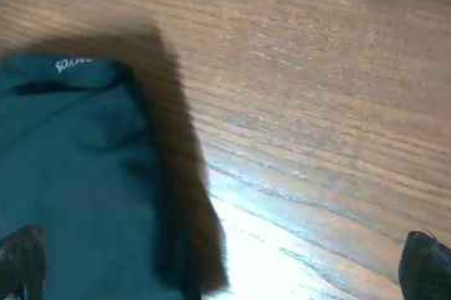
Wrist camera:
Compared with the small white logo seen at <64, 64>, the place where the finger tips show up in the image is lower.
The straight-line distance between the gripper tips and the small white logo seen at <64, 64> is 21.5 cm.
